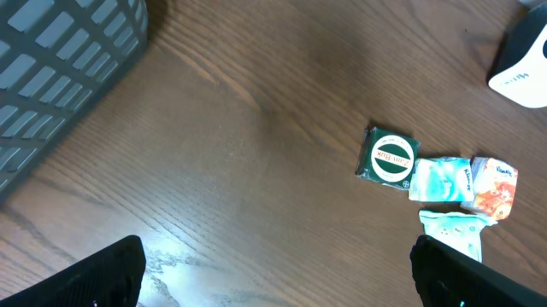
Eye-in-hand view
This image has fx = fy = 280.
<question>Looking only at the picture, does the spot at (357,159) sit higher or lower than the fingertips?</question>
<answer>higher</answer>
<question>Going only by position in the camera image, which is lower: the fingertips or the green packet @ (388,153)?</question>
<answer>the fingertips</answer>
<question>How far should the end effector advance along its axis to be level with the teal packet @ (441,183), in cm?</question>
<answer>about 21.3 centimeters</answer>
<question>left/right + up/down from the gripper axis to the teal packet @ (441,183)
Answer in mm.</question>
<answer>right 200 millimeters, down 106 millimeters</answer>
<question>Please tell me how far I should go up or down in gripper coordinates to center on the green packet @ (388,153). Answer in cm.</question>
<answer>down 7.3 centimeters</answer>
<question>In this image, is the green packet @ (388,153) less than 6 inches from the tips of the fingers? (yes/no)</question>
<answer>no</answer>
